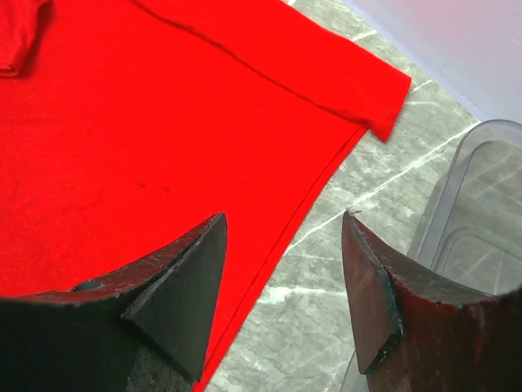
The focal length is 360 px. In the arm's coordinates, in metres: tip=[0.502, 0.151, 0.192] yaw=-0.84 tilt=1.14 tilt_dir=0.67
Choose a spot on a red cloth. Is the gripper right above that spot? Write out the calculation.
Red cloth: pixel (175, 97)
Spot straight below the gripper: (265, 249)
Offset right in the picture ≈ -0.091 m
Offset up in the picture ≈ 0.141 m
Picture right, in the arm's axes = (cos(yaw), sin(yaw)) = (cos(-0.84), sin(-0.84)) = (0.667, -0.745)
Picture up, in the arm's axes = (-sin(yaw), cos(yaw)) = (0.745, 0.667)
Move = offset right × picture right + offset up × picture up = -0.091 × (0.667, -0.745) + 0.141 × (0.745, 0.667) = (0.044, 0.162) m
New position = tip + move = (0.502, 0.151) + (0.044, 0.162) = (0.546, 0.313) m
Length of the move = √(0.044² + 0.162²) = 0.168 m
Lined up (within 0.02 m)? 0.168 ≥ 0.02, so no
